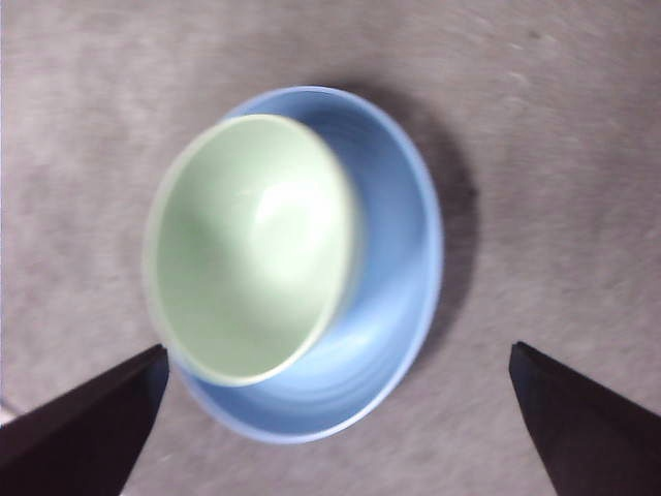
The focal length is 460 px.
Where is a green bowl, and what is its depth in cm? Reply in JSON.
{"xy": [251, 243], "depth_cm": 30.2}
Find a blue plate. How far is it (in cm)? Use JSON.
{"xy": [345, 376], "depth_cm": 26.4}
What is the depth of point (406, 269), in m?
0.252
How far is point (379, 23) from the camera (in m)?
0.278
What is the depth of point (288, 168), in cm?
27.4
